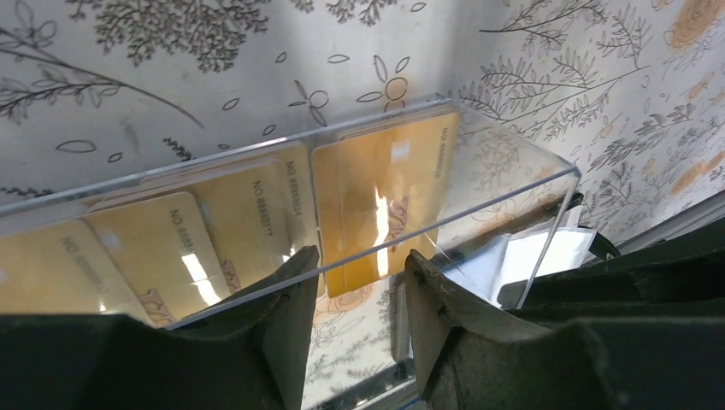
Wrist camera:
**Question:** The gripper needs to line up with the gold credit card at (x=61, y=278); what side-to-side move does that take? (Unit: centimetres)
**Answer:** left 8.5

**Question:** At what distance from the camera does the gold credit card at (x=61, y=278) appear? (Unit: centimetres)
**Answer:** 10.5

